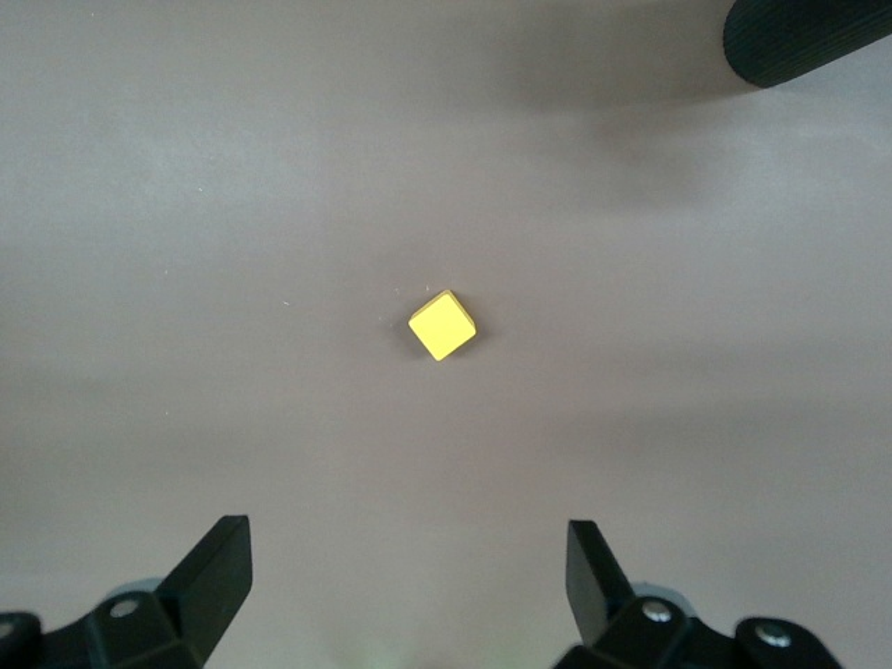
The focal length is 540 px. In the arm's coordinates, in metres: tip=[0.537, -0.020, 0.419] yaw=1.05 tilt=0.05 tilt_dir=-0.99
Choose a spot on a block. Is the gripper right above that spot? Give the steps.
Block: at (441, 324)
Spot straight below the gripper: (443, 336)
Gap right in the image ~ -0.003 m
Gap up in the image ~ 0.012 m
Image right, in the arm's axes = (cos(yaw), sin(yaw)) = (cos(1.05), sin(1.05)) = (0.498, 0.867)
Image up, in the arm's axes = (-sin(yaw), cos(yaw)) = (-0.867, 0.498)
Move = gap right * image right + gap up * image up = -0.003 * (0.498, 0.867) + 0.012 * (-0.867, 0.498) = (-0.012, 0.003) m
New position = tip + move = (0.537, -0.020) + (-0.012, 0.003) = (0.525, -0.017) m
Length of the move = sqrt((-0.012)**2 + 0.003**2) = 0.012 m
Lined up (within 0.02 m)? 0.012 < 0.02, so yes
